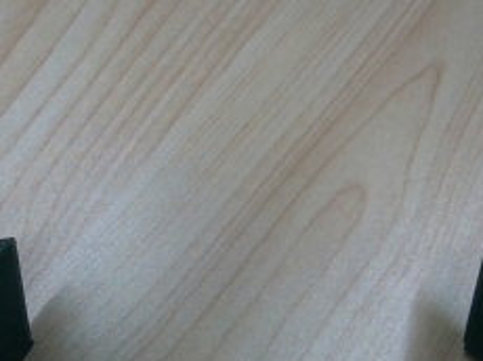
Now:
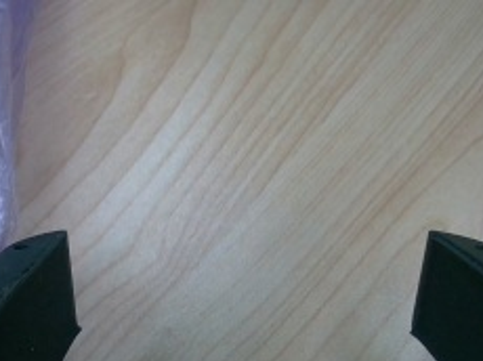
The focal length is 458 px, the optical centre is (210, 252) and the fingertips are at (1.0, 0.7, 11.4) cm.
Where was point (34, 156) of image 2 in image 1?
out of view
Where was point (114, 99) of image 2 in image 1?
out of view
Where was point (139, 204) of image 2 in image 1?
out of view
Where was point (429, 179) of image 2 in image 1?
[345, 135]
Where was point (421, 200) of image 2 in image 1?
[336, 160]
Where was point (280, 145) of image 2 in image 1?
[173, 99]
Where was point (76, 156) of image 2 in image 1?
out of view
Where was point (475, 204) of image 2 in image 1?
[396, 163]
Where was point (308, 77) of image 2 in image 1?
[208, 18]
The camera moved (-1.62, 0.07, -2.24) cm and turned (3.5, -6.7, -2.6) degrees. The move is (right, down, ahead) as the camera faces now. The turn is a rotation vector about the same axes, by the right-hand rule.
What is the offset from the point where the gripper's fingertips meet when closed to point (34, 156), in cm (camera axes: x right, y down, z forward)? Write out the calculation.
In image 1: out of view, so can't triangulate
Depth by eye ≈ 15.5 cm
Right of the camera = (x − centre x) × depth ÷ focal length = (34 − 210) × 15.5 ÷ 458 = -6.0 cm
Down from the camera = (y − centre y) × depth ÷ focal length = (156 − 252) × 15.5 ÷ 458 = -3.2 cm
Offset = (right, down, depth) − fingertips = (-6.0, -3.2, 15.5) − (1.0, 0.7, 11.4) = (-7.0, -3.9, 4.1) cm
Between the fingers? no
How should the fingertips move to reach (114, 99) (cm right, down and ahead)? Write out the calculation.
In image 1: out of view, so can't triangulate
Depth by eye ≈ 16.5 cm
Right of the camera = (x − centre x) × depth ÷ focal length = (114 − 210) × 16.5 ÷ 458 = -3.5 cm
Down from the camera = (y − centre y) × depth ÷ focal length = (99 − 252) × 16.5 ÷ 458 = -5.5 cm
Offset = (right, down, depth) − fingertips = (-3.5, -5.5, 16.5) − (1.0, 0.7, 11.4) = (-4.5, -6.2, 5.1) cm
Between the fingers? no
